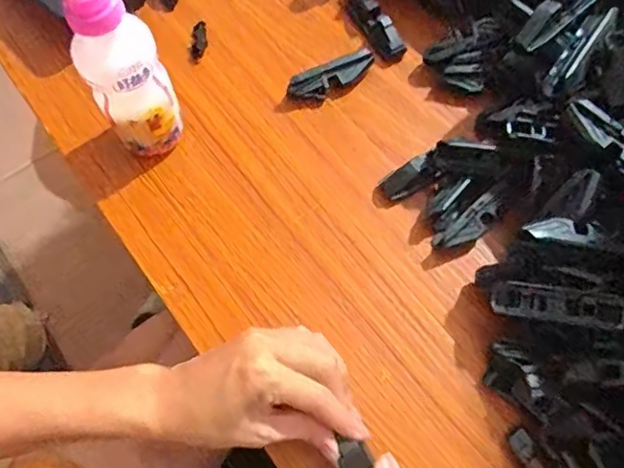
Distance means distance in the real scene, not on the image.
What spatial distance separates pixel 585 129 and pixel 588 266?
87 millimetres

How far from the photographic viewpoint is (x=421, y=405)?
0.366m

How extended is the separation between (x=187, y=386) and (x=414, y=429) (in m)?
0.145

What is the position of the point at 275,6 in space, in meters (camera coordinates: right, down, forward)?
(-0.033, -0.201, 0.504)

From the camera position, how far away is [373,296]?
1.293ft

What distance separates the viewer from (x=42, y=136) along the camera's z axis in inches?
46.15

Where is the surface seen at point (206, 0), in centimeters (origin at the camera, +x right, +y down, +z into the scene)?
(-9.3, -20.5, 50.1)

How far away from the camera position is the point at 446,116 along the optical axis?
17.72 inches

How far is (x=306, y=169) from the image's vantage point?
0.437 meters

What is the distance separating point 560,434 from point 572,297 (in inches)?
3.18

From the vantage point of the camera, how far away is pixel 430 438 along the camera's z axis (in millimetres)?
357

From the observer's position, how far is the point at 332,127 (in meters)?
0.450

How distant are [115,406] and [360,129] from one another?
0.266m

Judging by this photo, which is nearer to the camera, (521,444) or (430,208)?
(521,444)

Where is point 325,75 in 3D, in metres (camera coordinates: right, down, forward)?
(0.011, -0.124, 0.447)

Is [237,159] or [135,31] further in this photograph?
[237,159]

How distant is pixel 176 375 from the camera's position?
13.22 inches

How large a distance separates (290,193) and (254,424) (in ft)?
0.571

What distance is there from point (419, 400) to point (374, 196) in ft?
0.483

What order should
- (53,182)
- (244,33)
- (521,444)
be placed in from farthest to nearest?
1. (53,182)
2. (244,33)
3. (521,444)

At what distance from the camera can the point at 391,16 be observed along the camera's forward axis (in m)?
0.462

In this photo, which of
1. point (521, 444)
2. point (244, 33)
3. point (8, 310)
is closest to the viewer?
point (521, 444)

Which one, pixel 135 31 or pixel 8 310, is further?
pixel 8 310
